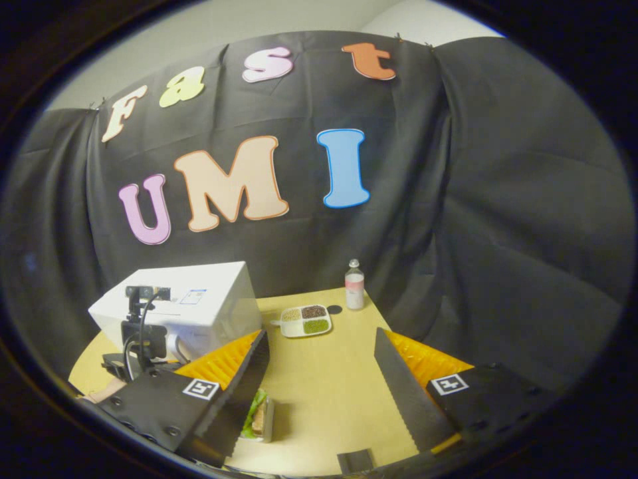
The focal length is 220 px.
The bottle seen at (353, 285) or the counter seen at (319, 386), farther from camera?
Answer: The bottle
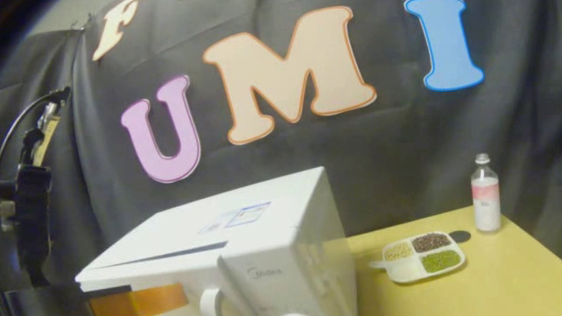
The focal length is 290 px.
The small bottle seen at (486, 194) or the table seen at (554, 302), farther from camera?
Answer: The small bottle
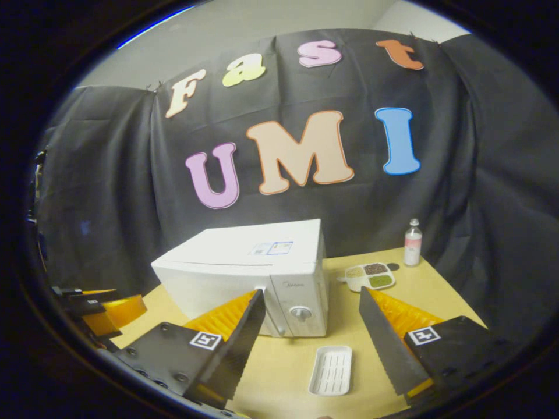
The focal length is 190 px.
The small bottle seen at (413, 242) or pixel (277, 174), farther from camera?
Answer: Pixel (277, 174)
